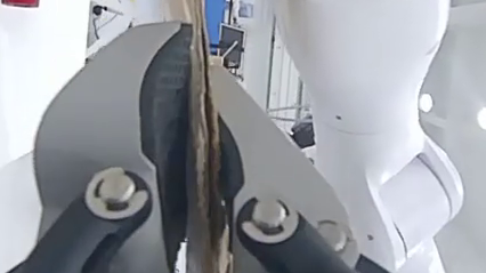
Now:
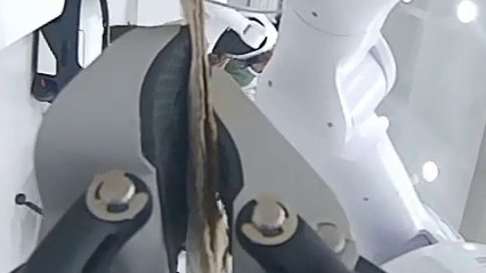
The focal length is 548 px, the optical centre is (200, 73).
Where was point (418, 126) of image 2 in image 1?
[452, 239]
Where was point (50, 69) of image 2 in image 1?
hidden
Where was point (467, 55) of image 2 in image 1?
out of view
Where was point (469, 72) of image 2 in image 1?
out of view
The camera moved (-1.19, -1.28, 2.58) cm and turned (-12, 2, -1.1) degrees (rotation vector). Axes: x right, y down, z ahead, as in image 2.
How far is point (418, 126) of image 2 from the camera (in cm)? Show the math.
In image 1: (452, 239)
Lens distortion: small
Corrected for the turn = (452, 239) rotated by (12, -2, 1.1) degrees = (418, 122)
Disparity in y = 122 - 126 = -4 px, too small to triangulate
Depth by eye ≈ 634.7 cm
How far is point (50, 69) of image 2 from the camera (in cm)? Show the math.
In image 1: hidden, so can't triangulate
Depth by eye ≈ 296.9 cm
